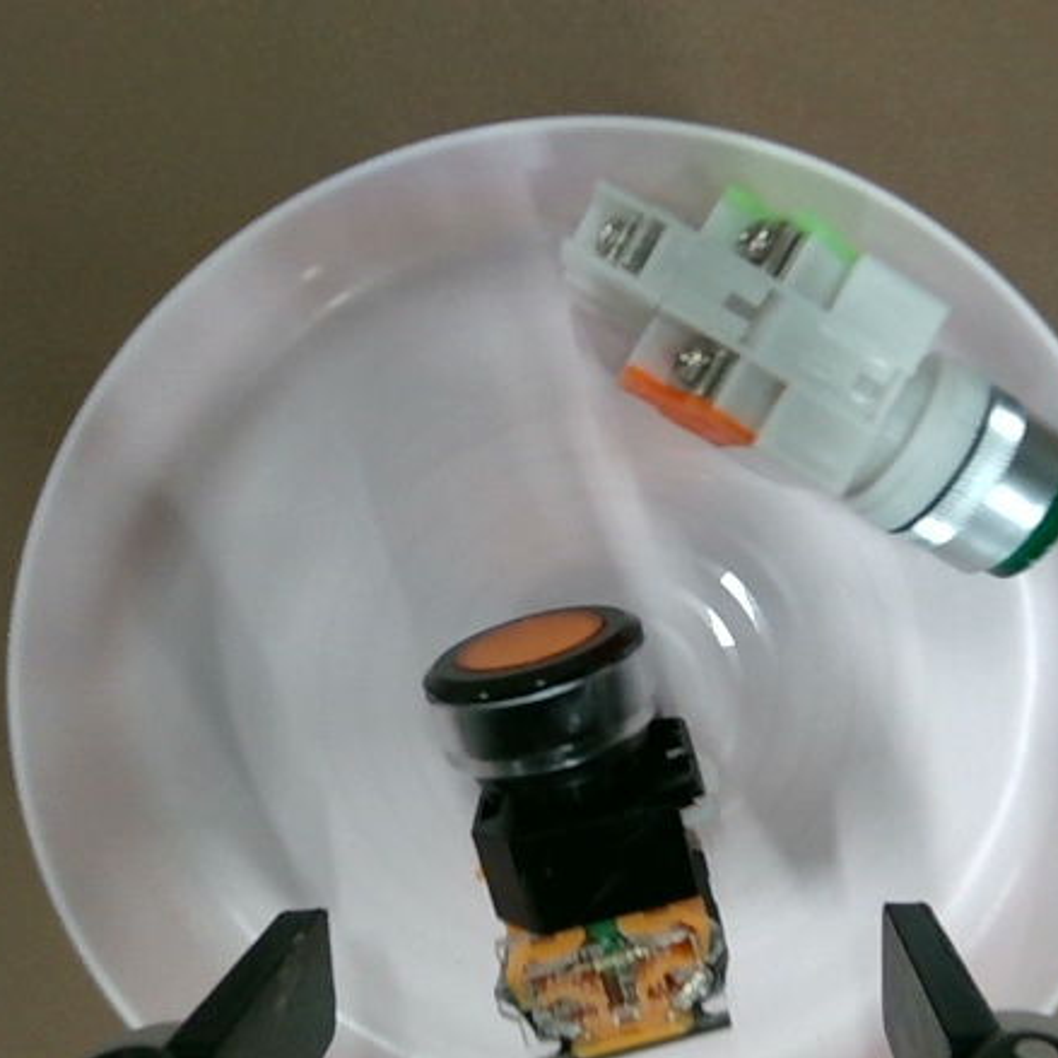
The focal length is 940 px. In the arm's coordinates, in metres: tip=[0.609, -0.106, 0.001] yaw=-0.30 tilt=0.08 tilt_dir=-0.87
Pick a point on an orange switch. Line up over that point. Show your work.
Orange switch: at (572, 827)
Spot straight below the gripper: (607, 921)
Offset right in the image ≈ -0.005 m
Offset up in the image ≈ 0.028 m
Image right, in the arm's axes = (cos(yaw), sin(yaw)) = (cos(-0.30), sin(-0.30)) = (0.955, -0.296)
Image up, in the arm's axes = (-sin(yaw), cos(yaw)) = (0.296, 0.955)
Move = offset right × image right + offset up × image up = -0.005 × (0.955, -0.296) + 0.028 × (0.296, 0.955) = (0.004, 0.028) m
Goal = tip + move = (0.609, -0.106) + (0.004, 0.028) = (0.613, -0.078) m
Distance to move = √(0.004² + 0.028²) = 0.028 m
Already lined up (within 0.02 m)? 0.028 ≥ 0.02, so no
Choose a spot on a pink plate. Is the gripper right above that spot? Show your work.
Pink plate: at (160, 582)
Spot straight below the gripper: (607, 921)
Offset right in the image ≈ -0.071 m
Offset up in the image ≈ 0.062 m
Image right, in the arm's axes = (cos(yaw), sin(yaw)) = (cos(-0.30), sin(-0.30)) = (0.955, -0.296)
Image up, in the arm's axes = (-sin(yaw), cos(yaw)) = (0.296, 0.955)
Move = offset right × image right + offset up × image up = -0.071 × (0.955, -0.296) + 0.062 × (0.296, 0.955) = (-0.049, 0.080) m
Goal = tip + move = (0.609, -0.106) + (-0.049, 0.080) = (0.560, -0.026) m
Distance to move = √((-0.049)² + 0.080²) = 0.094 m
Lined up (within 0.02 m)? 0.094 ≥ 0.02, so no
